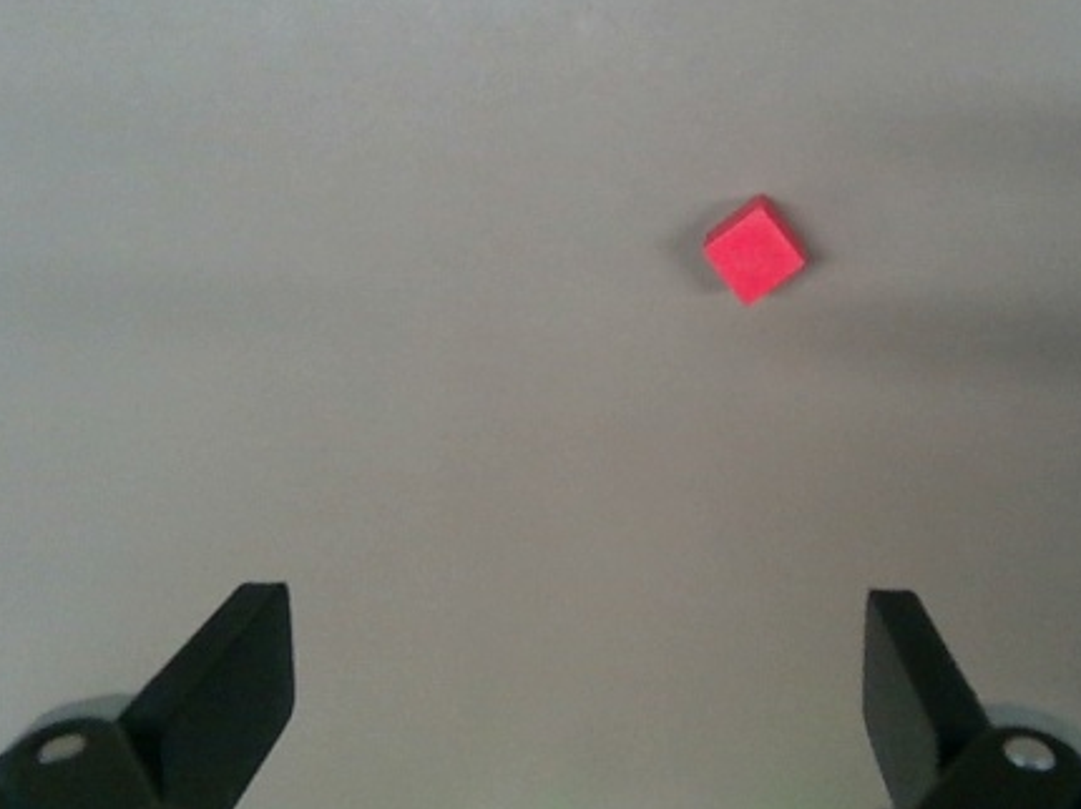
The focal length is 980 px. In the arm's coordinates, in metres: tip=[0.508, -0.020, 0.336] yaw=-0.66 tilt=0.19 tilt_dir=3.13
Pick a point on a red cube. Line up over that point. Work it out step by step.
Red cube: pixel (752, 247)
Going straight down, the gripper lands at: (718, 277)
Gap right in the picture ≈ 0.017 m
Gap up in the picture ≈ 0.019 m
Picture right, in the arm's axes = (cos(yaw), sin(yaw)) = (cos(-0.66), sin(-0.66)) = (0.790, -0.613)
Picture up, in the arm's axes = (-sin(yaw), cos(yaw)) = (0.613, 0.790)
Move = gap right × picture right + gap up × picture up = 0.017 × (0.790, -0.613) + 0.019 × (0.613, 0.790) = (0.025, 0.005) m
Target = tip + move = (0.508, -0.020) + (0.025, 0.005) = (0.533, -0.015) m
Distance to move = √(0.025² + 0.005²) = 0.025 m
Lined up to begin with (within 0.02 m)? 0.025 ≥ 0.02, so no
